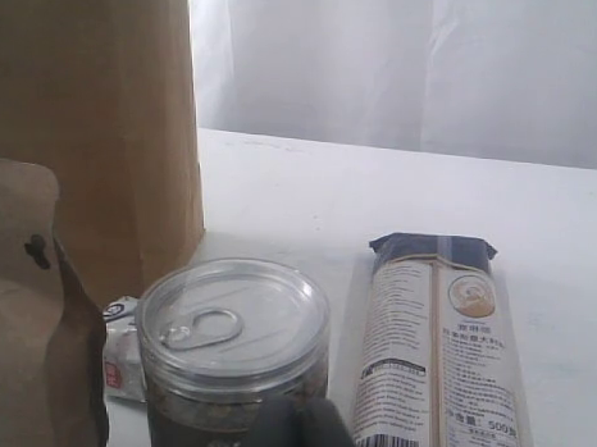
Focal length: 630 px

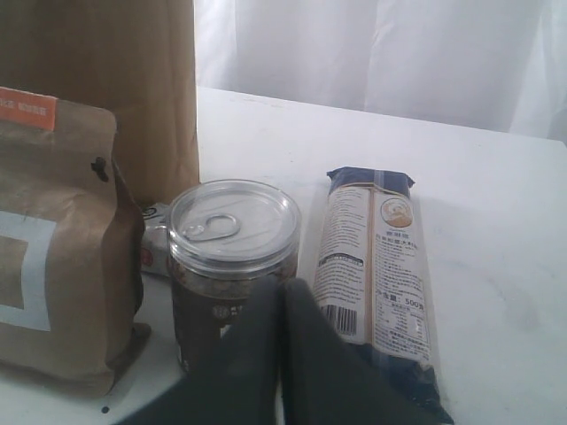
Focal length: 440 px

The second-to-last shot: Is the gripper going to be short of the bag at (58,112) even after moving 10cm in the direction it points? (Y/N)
Y
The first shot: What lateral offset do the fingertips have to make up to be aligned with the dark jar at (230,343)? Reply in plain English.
The TCP must translate sideways to align with the dark jar at (230,343), by 2.5cm left.
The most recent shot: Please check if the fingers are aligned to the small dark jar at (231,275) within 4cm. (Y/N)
N
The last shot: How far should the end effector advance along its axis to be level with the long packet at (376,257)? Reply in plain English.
Counting only the direction the gripper points, the long packet at (376,257) is ahead of the jaw tips by 23.2cm.
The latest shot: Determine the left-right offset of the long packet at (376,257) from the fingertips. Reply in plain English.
To line the gripper up with the long packet at (376,257), it needs to move 8.5cm right.
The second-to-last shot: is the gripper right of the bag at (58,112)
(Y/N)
Y
